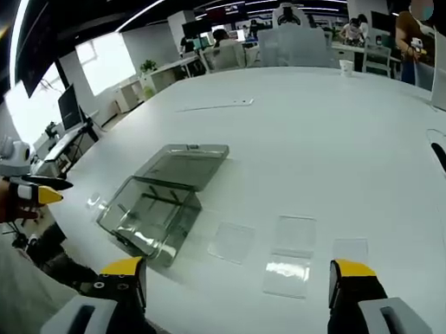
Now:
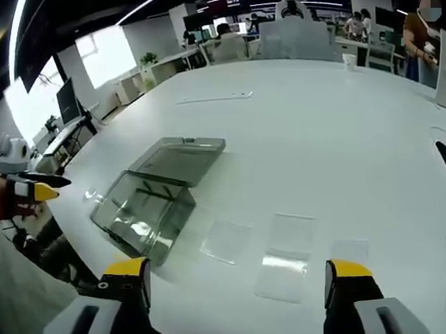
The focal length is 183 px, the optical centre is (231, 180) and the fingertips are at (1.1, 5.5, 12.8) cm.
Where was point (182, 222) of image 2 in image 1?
[189, 225]
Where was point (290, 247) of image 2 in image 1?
[293, 247]
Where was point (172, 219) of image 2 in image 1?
[180, 222]
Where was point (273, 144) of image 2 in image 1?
[274, 149]
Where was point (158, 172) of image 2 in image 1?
[164, 177]
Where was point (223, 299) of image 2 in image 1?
[230, 298]
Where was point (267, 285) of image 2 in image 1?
[272, 283]
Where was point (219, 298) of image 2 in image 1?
[227, 297]
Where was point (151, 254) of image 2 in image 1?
[159, 257]
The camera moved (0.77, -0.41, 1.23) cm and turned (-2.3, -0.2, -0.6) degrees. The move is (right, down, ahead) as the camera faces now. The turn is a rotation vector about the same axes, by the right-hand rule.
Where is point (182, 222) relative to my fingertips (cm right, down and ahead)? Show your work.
Match in image 1: (189, 225)
Lens distortion: small
Without the rotation = (189, 225) rotated by (2.3, 0.2, 0.6) degrees = (190, 217)
Parallax in x = 190 - 182 = 8 px, too small to triangulate
Depth by eye ≈ 24.6 cm
Right of the camera ≈ -7.0 cm
Down from the camera ≈ 6.0 cm
Offset = (right, down, depth) - fingertips = (-7.0, 6.0, 24.6) - (1.1, 5.5, 12.8) = (-8.1, 0.5, 11.8) cm
Between the fingers? no
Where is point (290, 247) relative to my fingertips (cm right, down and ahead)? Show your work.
Match in image 1: (293, 247)
Lens distortion: small
Without the rotation = (293, 247) rotated by (2.3, 0.2, 0.6) degrees = (292, 239)
Parallax in y = 239 - 247 = -8 px, too small to triangulate
Depth by eye ≈ 19.7 cm
Right of the camera ≈ 6.9 cm
Down from the camera ≈ 7.9 cm
Offset = (right, down, depth) - fingertips = (6.9, 7.9, 19.7) - (1.1, 5.5, 12.8) = (5.8, 2.4, 6.9) cm
Between the fingers? no
